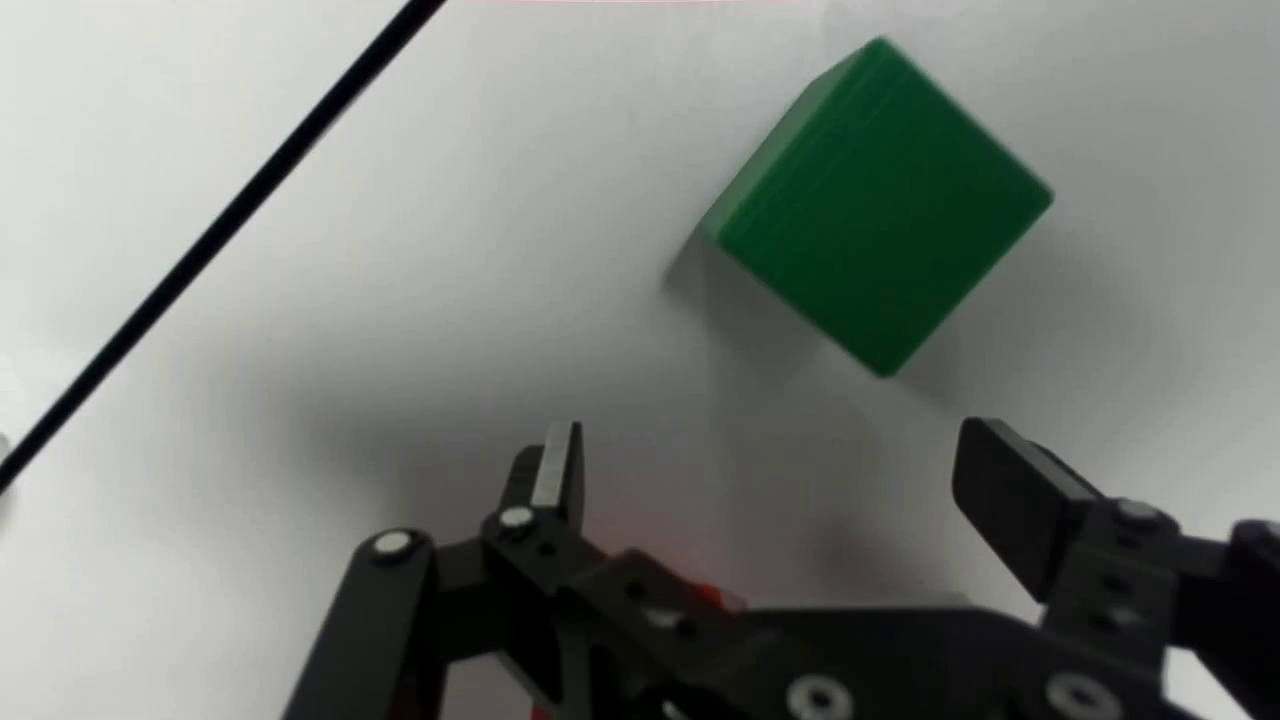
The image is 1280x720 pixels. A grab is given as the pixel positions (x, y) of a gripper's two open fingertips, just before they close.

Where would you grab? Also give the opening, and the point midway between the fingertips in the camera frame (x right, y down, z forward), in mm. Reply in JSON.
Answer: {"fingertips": [[730, 78], [933, 353]], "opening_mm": 85, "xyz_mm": [50, -34, 168]}

